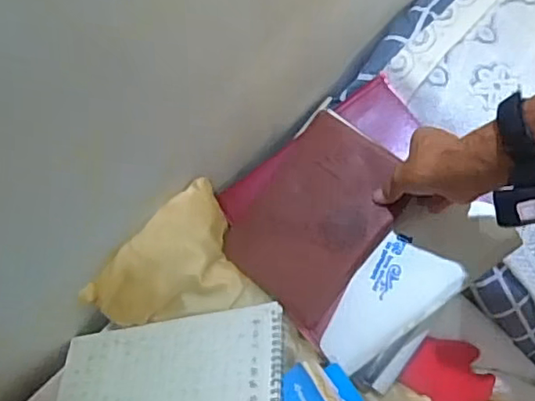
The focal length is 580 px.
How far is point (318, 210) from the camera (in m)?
0.671
